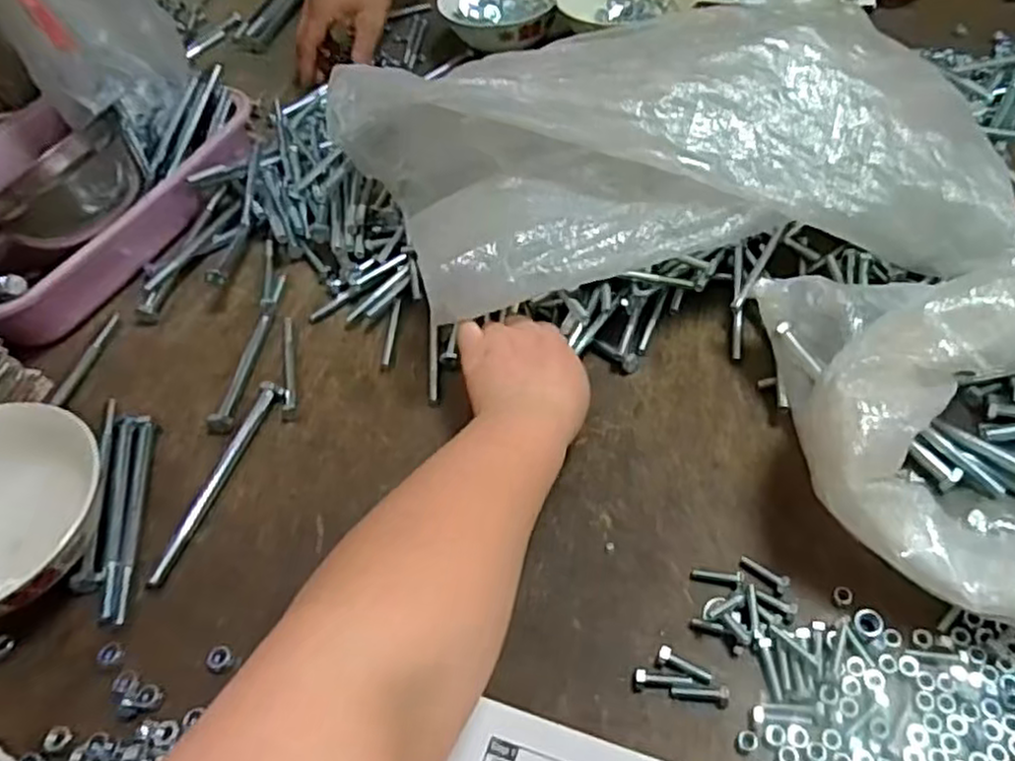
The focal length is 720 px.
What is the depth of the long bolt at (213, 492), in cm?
47.0
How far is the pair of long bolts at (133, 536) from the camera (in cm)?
45.2
